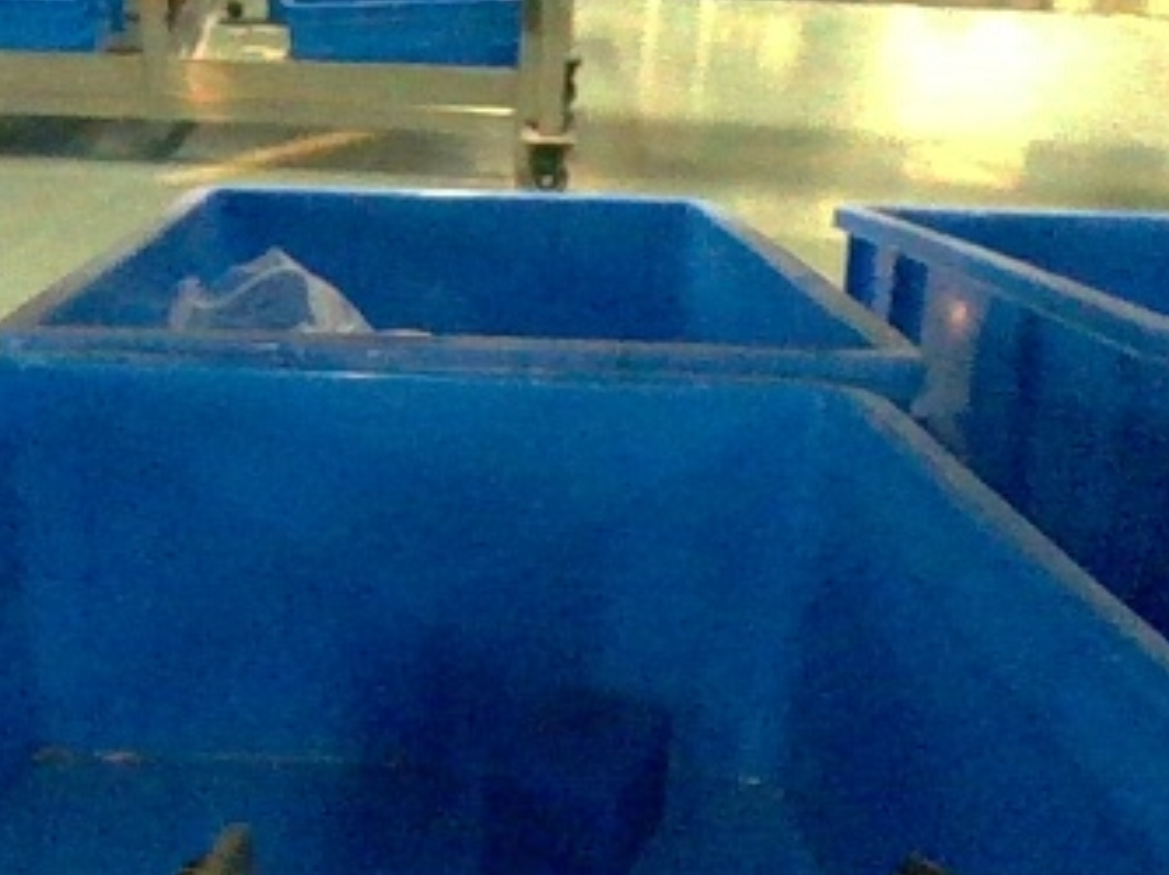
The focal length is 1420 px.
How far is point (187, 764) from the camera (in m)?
0.536
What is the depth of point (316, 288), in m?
0.734
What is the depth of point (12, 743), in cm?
51.1
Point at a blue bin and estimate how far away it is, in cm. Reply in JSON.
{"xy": [698, 271], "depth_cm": 88.4}
